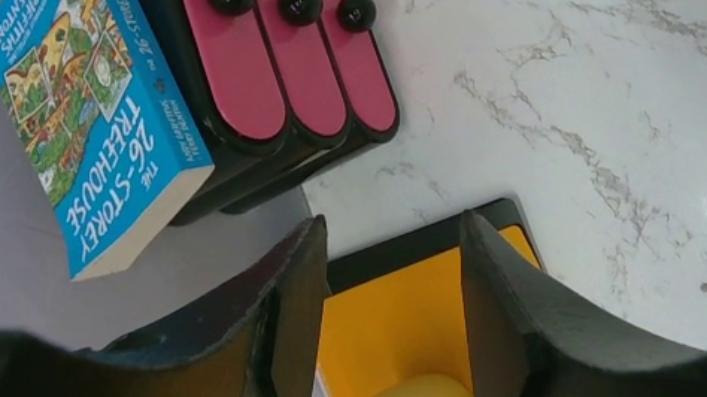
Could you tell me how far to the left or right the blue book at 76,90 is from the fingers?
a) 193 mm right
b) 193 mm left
b
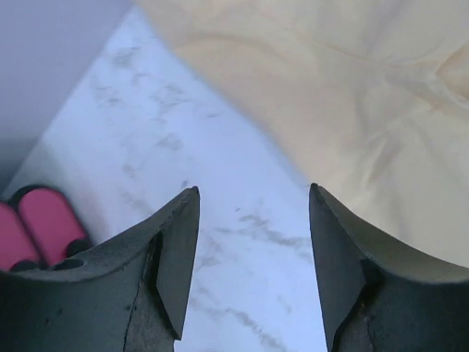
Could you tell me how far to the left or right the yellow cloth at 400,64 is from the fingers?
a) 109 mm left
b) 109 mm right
b
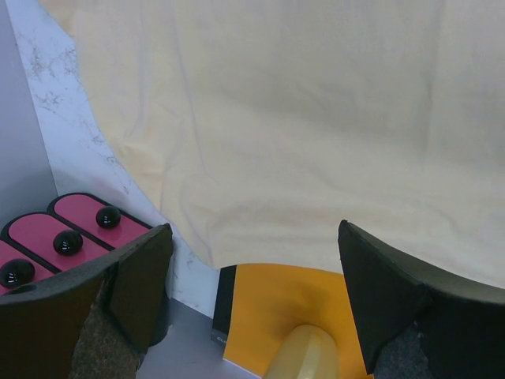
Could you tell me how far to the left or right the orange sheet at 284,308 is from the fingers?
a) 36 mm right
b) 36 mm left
a
